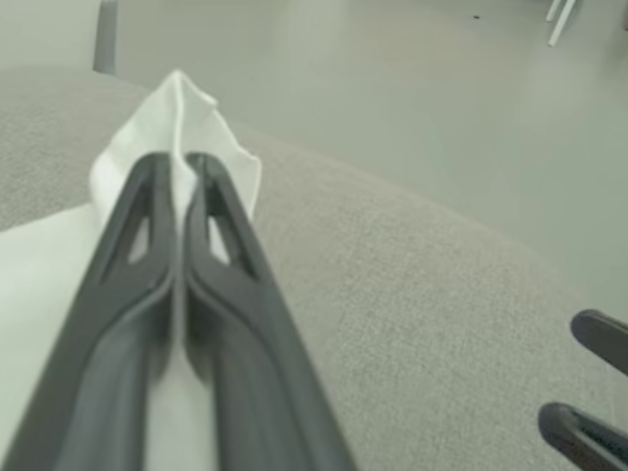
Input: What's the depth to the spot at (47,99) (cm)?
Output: Approximately 54 cm.
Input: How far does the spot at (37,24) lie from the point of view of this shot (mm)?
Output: Its depth is about 943 mm.
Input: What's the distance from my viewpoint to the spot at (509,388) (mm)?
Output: Its depth is about 434 mm.
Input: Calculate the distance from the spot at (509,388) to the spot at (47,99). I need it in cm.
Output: ~39 cm
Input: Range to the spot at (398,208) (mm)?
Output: 566 mm from the camera.
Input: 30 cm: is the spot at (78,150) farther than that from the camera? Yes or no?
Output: yes
